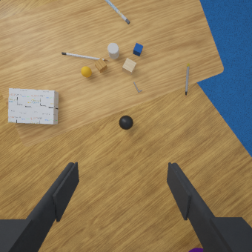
What is the distance that the fingertips are from the box @ (33, 106)?
(1) 97 mm
(2) 382 mm
(3) 242 mm
(4) 153 mm
(2) 382 mm
Before grasping, in my camera's picture, do I need to go up or down to point straight at the block @ (129, 67)?
(1) down
(2) up
(2) up
Check the distance from my fingertips to the ball @ (126, 122).
(1) 262 mm
(2) 906 mm
(3) 1685 mm
(4) 487 mm
(1) 262 mm
left or right of the gripper, the block @ (129, 67)?
(1) left
(2) right
(2) right
Needed: the hand-frame displacement taking the fingertips to the cylinder @ (113, 50).
(1) left by 28 mm, up by 182 mm and forward by 316 mm
(2) right by 28 mm, down by 182 mm and forward by 316 mm
(3) left by 28 mm, down by 182 mm and forward by 316 mm
(4) right by 28 mm, up by 182 mm and forward by 316 mm
(1) left by 28 mm, up by 182 mm and forward by 316 mm
Horizontal alignment with the pencil @ (82, 56) requires moving which way, left or right?
(1) right
(2) left
(2) left
From the jaws, how far left or right is the cube @ (101, 65)?
(1) left by 65 mm
(2) right by 65 mm
(1) left by 65 mm
